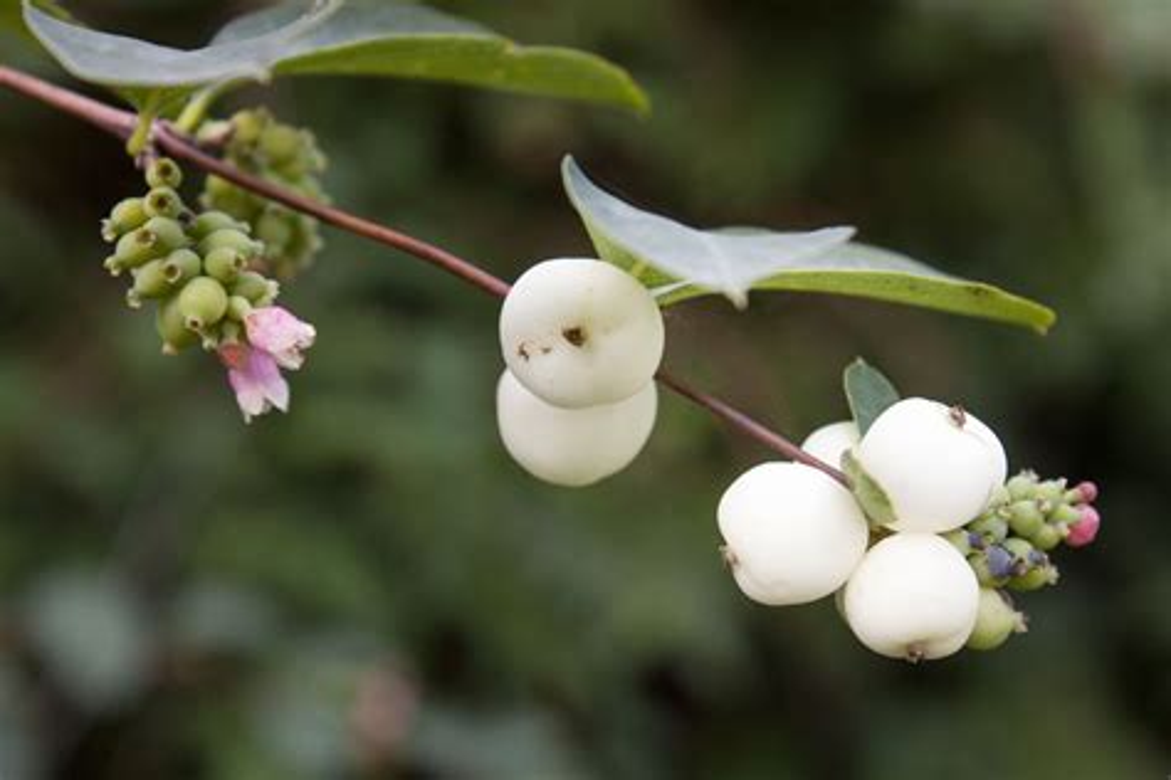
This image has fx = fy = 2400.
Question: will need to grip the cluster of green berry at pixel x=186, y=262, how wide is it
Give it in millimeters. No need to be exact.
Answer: 11 millimetres.

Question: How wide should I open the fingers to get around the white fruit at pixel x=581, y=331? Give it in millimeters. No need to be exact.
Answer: 13 millimetres.

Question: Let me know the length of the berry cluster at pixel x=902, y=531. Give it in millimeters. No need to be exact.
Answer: 29 millimetres.

